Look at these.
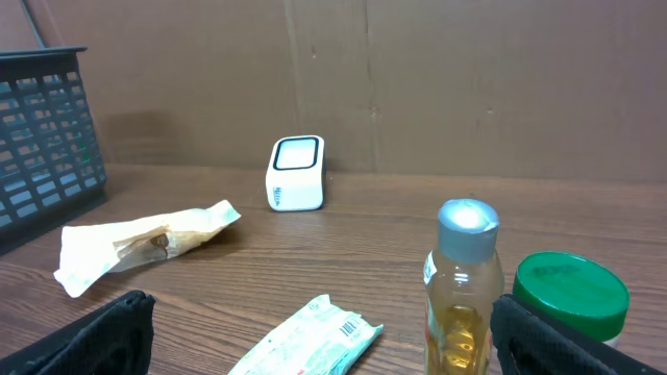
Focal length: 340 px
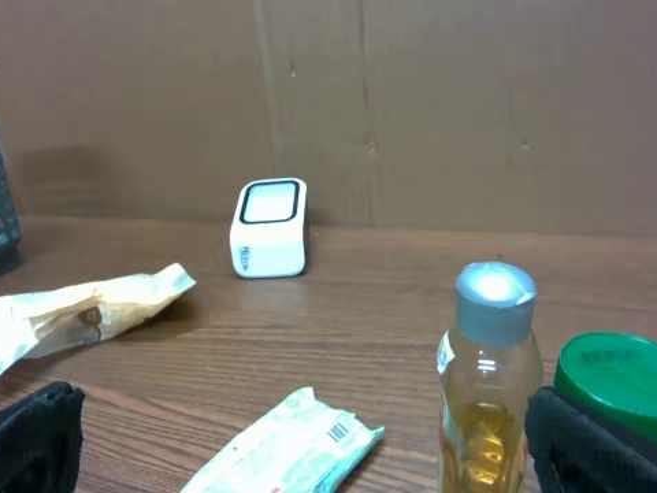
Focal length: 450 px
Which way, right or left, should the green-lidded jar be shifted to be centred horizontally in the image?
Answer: left
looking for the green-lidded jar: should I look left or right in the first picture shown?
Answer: right
